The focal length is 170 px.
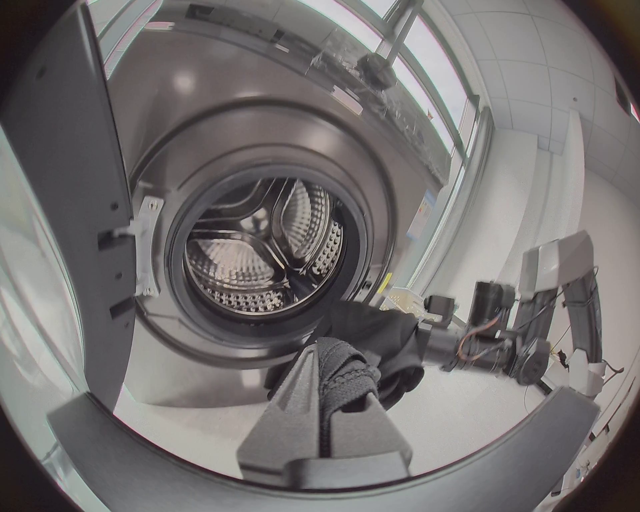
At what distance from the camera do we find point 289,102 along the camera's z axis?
151 mm

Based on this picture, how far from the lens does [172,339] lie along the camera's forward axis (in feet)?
0.685

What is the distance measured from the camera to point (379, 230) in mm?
311

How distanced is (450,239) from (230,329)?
223.7 cm

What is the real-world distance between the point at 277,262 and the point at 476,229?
2.384 meters

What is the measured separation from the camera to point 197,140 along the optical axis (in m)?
0.133

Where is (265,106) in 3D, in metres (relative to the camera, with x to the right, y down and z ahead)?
(-0.058, -0.160, 0.144)

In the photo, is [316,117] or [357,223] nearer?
[316,117]

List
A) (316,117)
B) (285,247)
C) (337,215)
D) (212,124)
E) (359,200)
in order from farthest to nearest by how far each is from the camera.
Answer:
(285,247) → (337,215) → (359,200) → (316,117) → (212,124)

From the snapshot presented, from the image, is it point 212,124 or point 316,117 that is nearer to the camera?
point 212,124

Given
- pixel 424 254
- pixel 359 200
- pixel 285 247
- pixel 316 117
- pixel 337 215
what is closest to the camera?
pixel 316 117

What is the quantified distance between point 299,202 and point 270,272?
252 millimetres

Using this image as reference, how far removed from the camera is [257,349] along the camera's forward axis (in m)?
0.300

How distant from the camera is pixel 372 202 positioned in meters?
0.275

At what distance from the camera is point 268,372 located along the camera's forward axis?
0.343 m

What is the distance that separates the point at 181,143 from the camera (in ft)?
0.412

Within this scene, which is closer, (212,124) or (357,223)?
(212,124)

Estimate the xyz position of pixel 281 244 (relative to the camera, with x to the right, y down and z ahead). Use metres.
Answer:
(-0.121, -0.035, 0.549)

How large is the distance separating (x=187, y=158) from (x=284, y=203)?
0.357 meters

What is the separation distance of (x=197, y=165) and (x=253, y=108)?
3.30 inches

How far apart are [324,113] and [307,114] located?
0.022 meters

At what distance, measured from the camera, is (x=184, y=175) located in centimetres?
14.3

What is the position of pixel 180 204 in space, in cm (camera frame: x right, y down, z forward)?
(-15.1, -5.5, 15.2)
